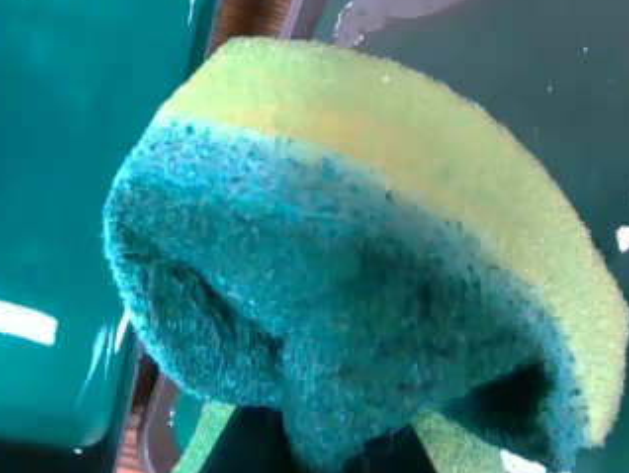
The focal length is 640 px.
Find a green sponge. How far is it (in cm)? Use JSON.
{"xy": [364, 278], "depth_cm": 6.9}
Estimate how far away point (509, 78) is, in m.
0.25
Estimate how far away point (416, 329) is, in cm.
7.0
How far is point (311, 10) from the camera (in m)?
0.23
